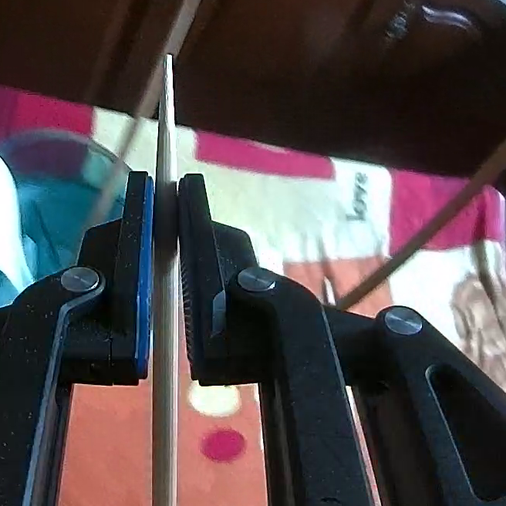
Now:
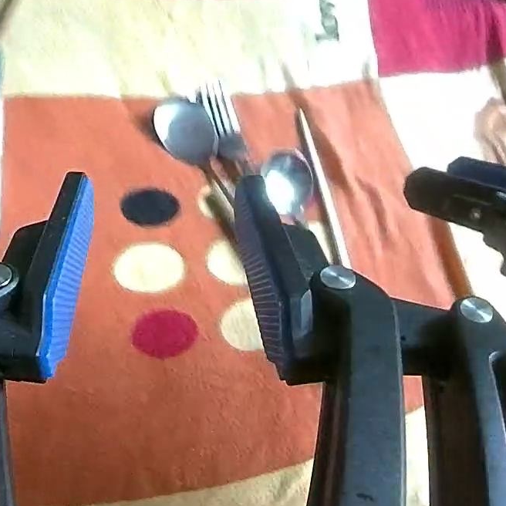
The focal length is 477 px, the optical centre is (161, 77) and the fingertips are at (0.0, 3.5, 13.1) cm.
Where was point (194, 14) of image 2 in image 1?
[260, 189]
